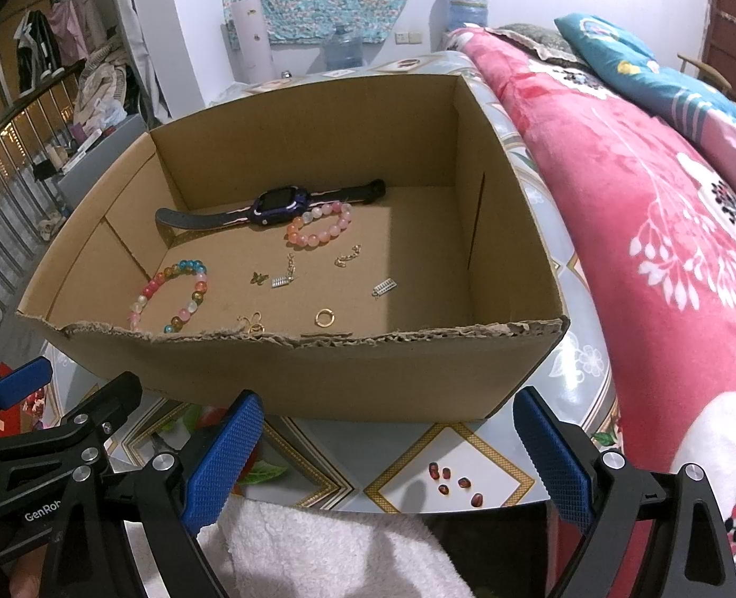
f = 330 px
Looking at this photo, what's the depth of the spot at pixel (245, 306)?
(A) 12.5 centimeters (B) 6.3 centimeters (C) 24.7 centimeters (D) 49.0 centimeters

C

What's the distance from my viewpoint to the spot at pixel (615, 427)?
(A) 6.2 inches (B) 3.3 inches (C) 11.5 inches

A

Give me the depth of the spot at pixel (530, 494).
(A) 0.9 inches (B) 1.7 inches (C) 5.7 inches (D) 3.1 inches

C

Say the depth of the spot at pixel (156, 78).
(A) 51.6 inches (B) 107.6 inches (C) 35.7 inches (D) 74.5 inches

A

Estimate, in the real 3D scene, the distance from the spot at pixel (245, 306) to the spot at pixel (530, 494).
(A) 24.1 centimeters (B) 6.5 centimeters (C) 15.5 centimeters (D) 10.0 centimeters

A

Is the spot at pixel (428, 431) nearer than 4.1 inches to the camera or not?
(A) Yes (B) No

B

